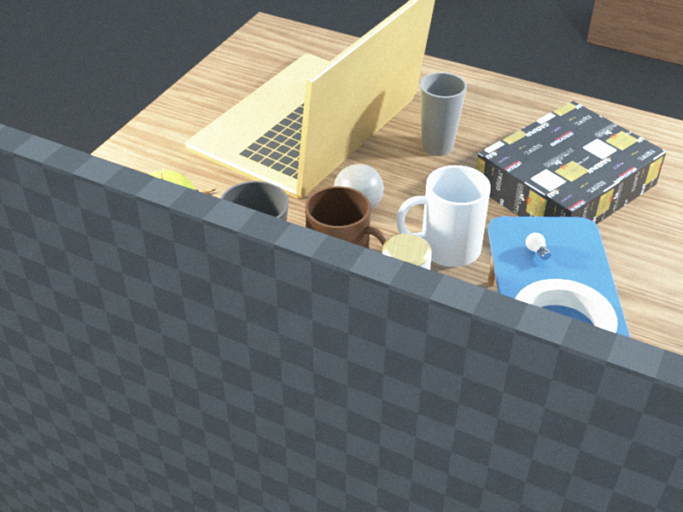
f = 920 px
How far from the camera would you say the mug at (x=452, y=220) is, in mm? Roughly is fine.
1114

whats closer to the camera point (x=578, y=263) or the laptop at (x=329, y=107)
point (x=578, y=263)

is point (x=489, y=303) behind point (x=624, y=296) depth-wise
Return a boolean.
false

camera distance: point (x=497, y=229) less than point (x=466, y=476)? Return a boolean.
false

